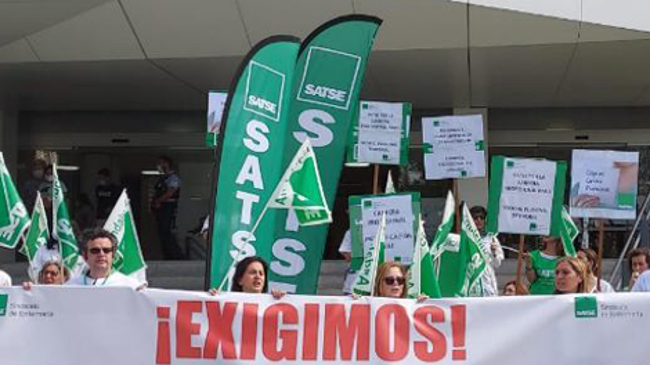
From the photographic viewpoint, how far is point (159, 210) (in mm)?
18336

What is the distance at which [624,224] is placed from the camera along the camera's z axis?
19617 millimetres

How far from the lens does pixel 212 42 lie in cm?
1549

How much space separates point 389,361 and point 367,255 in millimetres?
2971

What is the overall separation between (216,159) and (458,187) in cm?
985

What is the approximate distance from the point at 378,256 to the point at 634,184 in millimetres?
3669

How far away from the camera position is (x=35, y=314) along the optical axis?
291 inches

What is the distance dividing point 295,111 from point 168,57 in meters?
6.12

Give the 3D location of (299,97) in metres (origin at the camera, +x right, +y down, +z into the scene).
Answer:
(-0.21, -0.71, 10.28)

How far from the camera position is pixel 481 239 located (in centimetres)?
1112

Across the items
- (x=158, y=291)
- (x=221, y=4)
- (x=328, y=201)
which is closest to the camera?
(x=158, y=291)

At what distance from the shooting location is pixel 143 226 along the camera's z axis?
21.6 metres

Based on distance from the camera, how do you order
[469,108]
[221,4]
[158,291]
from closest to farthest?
[158,291] < [221,4] < [469,108]

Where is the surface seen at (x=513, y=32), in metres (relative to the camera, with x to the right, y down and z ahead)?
(2.30, -1.83, 15.02)

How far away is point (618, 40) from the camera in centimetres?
1501

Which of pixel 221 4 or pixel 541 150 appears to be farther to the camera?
pixel 541 150

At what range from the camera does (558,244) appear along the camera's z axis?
554 inches

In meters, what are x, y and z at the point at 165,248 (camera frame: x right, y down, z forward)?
(-2.38, 0.98, 18.48)

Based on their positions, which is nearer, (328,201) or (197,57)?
(328,201)

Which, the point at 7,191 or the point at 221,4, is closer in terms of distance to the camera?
the point at 7,191

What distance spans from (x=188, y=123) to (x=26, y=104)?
8.40 ft

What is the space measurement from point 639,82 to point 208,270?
396 inches

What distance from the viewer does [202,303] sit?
24.2ft
